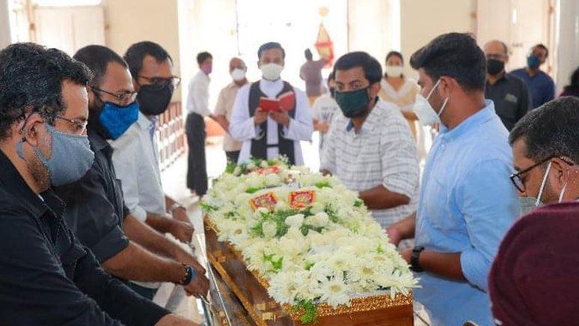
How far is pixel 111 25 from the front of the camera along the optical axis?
15975 millimetres

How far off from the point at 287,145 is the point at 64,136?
4309 millimetres

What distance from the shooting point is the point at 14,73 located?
1.99 metres

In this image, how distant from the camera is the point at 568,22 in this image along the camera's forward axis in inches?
301

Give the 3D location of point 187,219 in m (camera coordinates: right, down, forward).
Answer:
(-0.63, 0.34, 4.43)

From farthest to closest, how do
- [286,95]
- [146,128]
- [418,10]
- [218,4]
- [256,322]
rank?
1. [218,4]
2. [418,10]
3. [286,95]
4. [146,128]
5. [256,322]

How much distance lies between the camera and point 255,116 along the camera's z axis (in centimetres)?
617

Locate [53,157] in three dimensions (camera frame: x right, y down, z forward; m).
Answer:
(-0.68, -0.02, 2.09)

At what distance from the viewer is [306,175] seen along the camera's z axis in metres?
3.67

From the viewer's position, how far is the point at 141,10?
1578 cm

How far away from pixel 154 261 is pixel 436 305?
1.15m

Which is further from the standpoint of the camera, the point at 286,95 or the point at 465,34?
the point at 286,95

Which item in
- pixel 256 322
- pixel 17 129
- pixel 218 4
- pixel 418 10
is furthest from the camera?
pixel 218 4

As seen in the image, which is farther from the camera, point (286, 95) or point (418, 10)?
point (418, 10)

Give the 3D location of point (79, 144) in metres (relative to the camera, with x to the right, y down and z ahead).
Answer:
(-0.63, -0.06, 2.19)

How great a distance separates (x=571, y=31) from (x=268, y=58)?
331cm

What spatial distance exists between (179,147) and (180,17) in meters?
3.01

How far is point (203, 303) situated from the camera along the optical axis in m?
3.18

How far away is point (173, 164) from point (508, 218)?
468 inches

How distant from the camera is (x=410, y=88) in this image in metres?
10.5

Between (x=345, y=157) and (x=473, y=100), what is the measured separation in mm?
1360

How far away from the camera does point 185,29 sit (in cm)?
1671

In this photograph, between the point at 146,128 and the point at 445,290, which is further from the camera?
the point at 146,128
